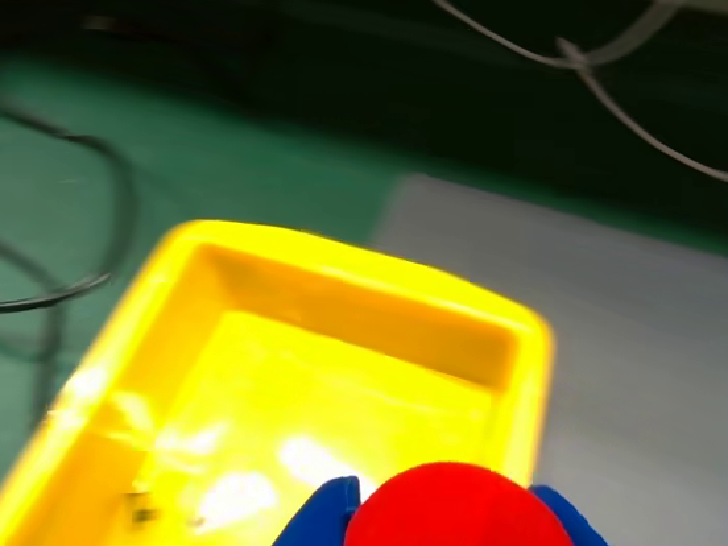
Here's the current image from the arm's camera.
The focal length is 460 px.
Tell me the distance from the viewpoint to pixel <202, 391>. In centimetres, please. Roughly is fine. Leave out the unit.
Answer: 17
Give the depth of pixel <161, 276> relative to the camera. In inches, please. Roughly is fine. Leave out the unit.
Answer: 6
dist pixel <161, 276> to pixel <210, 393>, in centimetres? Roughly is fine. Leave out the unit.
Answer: 5
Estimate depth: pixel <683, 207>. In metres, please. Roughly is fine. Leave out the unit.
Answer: 0.19
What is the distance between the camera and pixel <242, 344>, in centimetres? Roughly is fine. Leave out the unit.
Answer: 17
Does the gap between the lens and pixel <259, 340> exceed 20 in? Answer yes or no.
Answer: no
